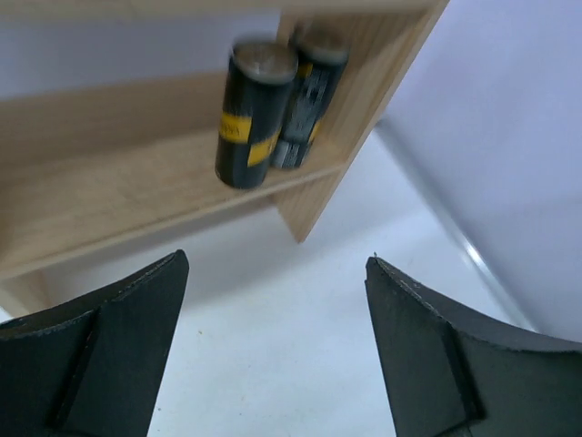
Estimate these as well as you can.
The black can at [261, 66] measures 5.1 cm across.
The actual length of the black can at [261, 66] is close to 14.3 cm.
The distance from the camera to the black can at [261, 66] is 27.1 cm.
